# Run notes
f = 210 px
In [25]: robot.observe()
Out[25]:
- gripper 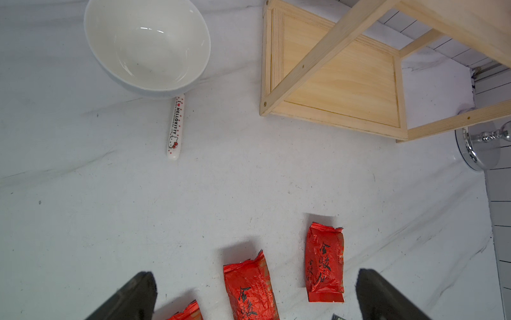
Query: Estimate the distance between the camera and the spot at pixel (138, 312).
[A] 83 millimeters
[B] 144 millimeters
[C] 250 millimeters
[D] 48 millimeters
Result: [A]
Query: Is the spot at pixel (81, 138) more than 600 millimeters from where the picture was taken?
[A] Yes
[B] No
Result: [B]
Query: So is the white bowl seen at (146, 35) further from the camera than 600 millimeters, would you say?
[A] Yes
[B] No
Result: [B]
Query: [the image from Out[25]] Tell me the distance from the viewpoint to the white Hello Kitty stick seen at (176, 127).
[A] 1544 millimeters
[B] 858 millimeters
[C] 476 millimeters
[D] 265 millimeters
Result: [D]
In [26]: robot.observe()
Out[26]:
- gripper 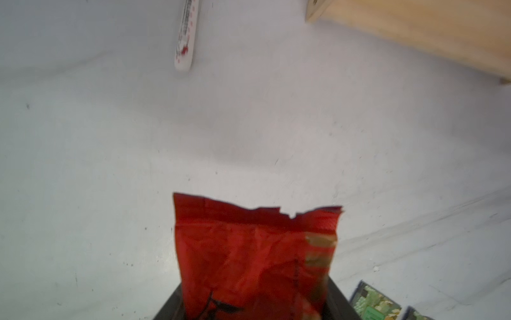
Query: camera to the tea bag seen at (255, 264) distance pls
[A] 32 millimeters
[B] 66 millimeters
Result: [B]
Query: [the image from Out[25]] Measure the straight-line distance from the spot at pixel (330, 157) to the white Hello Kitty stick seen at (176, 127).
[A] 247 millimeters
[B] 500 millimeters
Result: [A]
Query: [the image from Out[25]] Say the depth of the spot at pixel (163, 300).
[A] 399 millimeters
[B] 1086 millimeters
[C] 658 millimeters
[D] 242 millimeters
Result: [D]
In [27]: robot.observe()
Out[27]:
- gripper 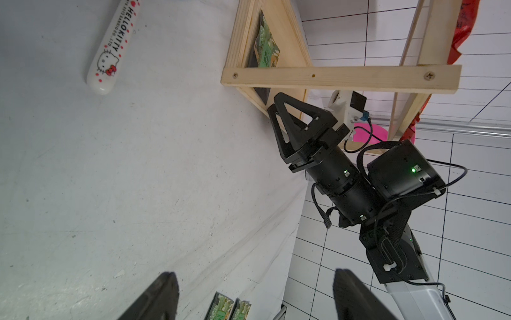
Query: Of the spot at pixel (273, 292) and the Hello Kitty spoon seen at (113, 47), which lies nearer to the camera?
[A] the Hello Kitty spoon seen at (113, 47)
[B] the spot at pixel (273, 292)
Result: [A]
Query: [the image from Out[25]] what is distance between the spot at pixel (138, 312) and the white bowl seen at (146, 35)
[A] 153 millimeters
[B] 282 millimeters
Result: [B]
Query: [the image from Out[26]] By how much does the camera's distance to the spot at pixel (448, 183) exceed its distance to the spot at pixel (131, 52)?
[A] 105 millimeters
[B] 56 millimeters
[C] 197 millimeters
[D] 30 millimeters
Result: [A]
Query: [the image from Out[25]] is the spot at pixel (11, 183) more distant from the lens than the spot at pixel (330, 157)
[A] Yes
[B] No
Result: [B]
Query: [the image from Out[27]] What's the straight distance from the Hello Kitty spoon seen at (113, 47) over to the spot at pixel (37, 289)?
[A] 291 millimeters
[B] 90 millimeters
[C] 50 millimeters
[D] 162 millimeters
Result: [D]
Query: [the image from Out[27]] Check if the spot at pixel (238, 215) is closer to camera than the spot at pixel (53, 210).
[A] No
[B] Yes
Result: [A]
